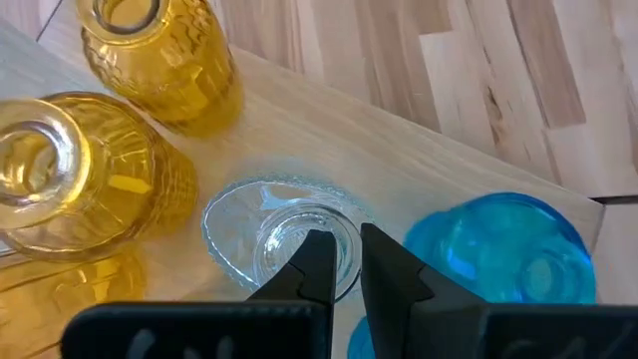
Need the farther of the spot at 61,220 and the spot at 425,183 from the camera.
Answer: the spot at 425,183
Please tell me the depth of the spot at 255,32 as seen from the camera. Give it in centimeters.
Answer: 27.2 centimeters
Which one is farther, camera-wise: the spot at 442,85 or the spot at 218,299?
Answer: the spot at 442,85
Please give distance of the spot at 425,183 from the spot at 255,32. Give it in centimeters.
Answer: 18.7 centimeters
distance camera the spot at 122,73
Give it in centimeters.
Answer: 13.1 centimeters
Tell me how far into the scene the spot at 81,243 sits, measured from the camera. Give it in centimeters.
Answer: 12.4 centimeters
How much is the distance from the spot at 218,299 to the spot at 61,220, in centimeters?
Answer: 10.8 centimeters
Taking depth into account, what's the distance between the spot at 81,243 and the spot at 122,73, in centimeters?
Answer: 7.0 centimeters
